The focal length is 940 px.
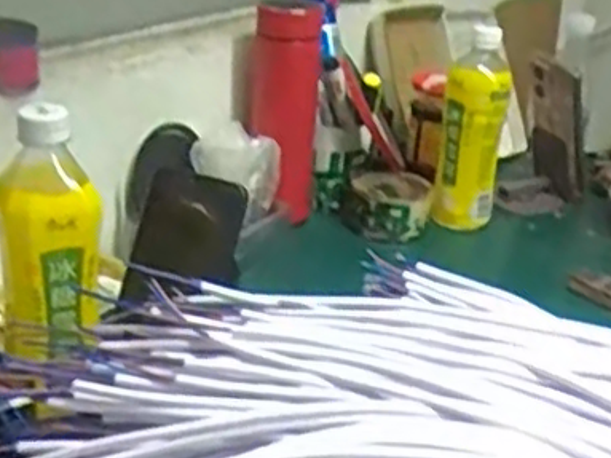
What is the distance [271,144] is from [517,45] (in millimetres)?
620

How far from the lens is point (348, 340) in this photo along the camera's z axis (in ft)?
1.76

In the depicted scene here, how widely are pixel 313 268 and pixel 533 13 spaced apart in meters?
0.62

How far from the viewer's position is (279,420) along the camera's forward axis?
0.48 m

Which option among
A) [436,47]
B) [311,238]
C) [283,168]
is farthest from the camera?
[436,47]

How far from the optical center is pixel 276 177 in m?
0.90

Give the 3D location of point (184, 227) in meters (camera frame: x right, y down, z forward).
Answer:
(-0.091, -0.001, 0.717)

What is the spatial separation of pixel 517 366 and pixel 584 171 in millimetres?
675

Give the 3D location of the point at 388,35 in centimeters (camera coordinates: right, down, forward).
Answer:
(9.6, -22.4, 109.1)

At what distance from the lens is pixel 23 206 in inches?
22.22

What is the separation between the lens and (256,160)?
0.88 metres

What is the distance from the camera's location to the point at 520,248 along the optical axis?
3.319 feet

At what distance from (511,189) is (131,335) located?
0.64m

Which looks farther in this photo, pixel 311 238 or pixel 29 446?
pixel 311 238

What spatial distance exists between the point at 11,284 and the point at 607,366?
365 millimetres

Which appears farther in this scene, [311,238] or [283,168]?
[311,238]

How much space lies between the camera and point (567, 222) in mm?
1061

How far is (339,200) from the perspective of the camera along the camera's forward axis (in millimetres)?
1024

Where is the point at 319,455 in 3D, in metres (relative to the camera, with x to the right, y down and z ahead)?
(0.007, 0.112, 0.465)

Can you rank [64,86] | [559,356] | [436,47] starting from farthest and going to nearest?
1. [436,47]
2. [64,86]
3. [559,356]

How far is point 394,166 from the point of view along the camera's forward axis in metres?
1.01

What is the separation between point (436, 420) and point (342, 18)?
2.360ft

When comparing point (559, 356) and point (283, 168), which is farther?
point (283, 168)
